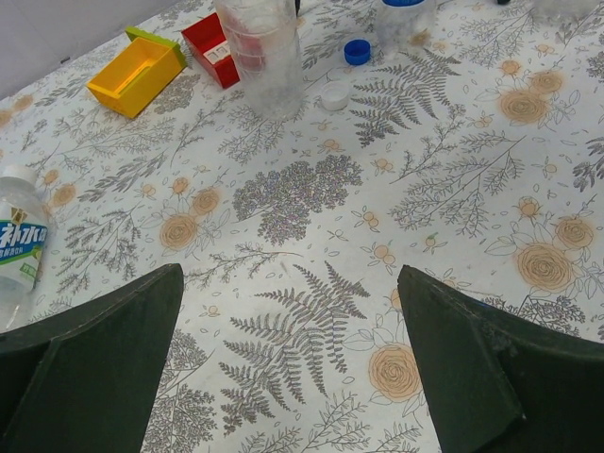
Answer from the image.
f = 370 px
1. How much jaw opening does the yellow box seen at (139, 90) require?
4.2 inches
2. What's the grasp width for the blue cap seen at (357, 51)?
1.2 inches
3. Along the viewing direction, how far away is the red box seen at (204, 37)?
19.2 inches
4. Give an estimate of the distance between the blue cap seen at (357, 51) and the yellow box seen at (139, 90).
10.4 inches
